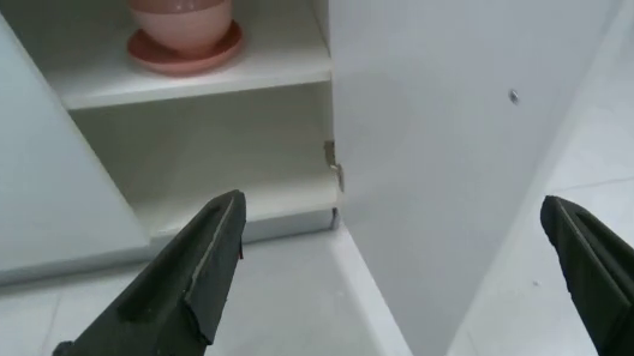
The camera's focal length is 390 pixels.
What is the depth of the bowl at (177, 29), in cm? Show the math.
Real span ≈ 11.6 cm
Opposite edges: (142, 29), (228, 29)
Apparent span = 228 − 142 = 86 px
Depth = focal length × real span / apparent span = 390 × 11.6 / 86 = 52.6 cm
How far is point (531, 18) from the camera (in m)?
0.217
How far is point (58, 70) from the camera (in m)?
0.560
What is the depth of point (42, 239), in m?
0.672
